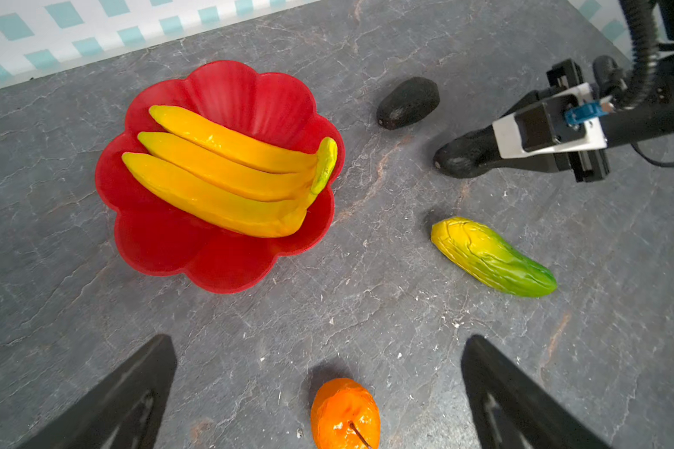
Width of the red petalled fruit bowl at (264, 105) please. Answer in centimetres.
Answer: 24.4 cm.
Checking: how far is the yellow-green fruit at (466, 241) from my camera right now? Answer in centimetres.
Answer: 30.6 cm.
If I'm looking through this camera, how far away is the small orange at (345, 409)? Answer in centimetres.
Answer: 24.4 cm.
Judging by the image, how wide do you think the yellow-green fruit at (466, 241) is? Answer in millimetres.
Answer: 47 mm.
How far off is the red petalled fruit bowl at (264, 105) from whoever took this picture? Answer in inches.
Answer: 14.7 in.
